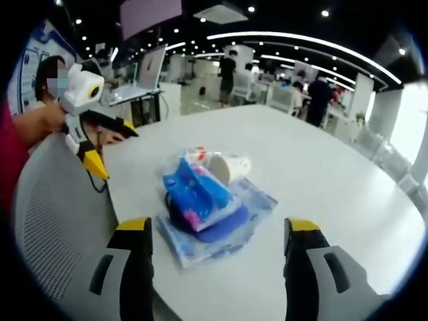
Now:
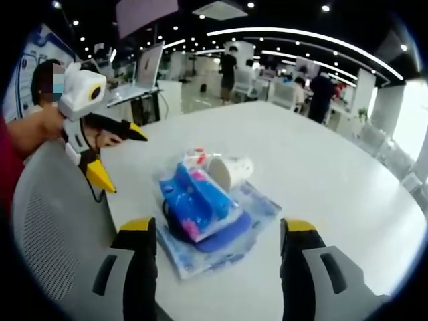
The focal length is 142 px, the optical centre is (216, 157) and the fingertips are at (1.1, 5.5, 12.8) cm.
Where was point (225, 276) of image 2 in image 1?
[224, 265]
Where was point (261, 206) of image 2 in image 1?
[259, 200]
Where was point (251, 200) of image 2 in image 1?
[249, 194]
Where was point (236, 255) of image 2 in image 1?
[235, 245]
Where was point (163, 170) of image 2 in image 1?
[166, 165]
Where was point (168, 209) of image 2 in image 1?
[171, 201]
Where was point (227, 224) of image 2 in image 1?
[227, 216]
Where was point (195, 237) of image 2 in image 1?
[196, 226]
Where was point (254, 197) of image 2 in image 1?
[252, 192]
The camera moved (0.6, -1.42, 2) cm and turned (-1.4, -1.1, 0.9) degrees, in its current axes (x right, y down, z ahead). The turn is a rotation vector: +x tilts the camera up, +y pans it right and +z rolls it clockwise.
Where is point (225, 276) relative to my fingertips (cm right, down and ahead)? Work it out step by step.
Same point in image 1: (224, 265)
Lens distortion: too large to triangulate
Estimated depth: about 15.9 cm
Right of the camera: about 1.2 cm
Down from the camera: about 18.0 cm
Offset = (right, down, depth) - fingertips = (1.2, 18.0, 15.9) - (1.1, 5.5, 12.8) = (0.1, 12.5, 3.1) cm
Is that point where the fingertips would close? no
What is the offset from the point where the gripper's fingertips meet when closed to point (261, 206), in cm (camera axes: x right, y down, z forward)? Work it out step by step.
Same point in image 1: (259, 200)
Lens distortion: too large to triangulate
Estimated depth: about 25.4 cm
Right of the camera: about 8.7 cm
Down from the camera: about 9.4 cm
Offset = (right, down, depth) - fingertips = (8.7, 9.4, 25.4) - (1.1, 5.5, 12.8) = (7.6, 3.9, 12.6) cm
Is that point where the fingertips would close? no
